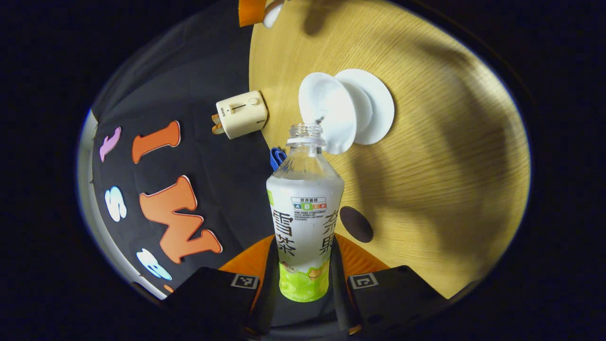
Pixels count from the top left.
The image puts the point at (217, 271) at a depth of 63 mm.
In camera coordinates, the point at (204, 130) has a depth of 520 mm.
Of the pair the point at (401, 249) and the point at (191, 222), the one farther out is the point at (191, 222).
The point at (188, 195) is at a depth of 486 mm.
In the real scene, the point at (217, 271) and the point at (204, 130) are separated by 647 mm, point to point.
The depth of the point at (184, 109) is 463 mm.
The point at (216, 213) lies at roughly 521 mm from the camera.
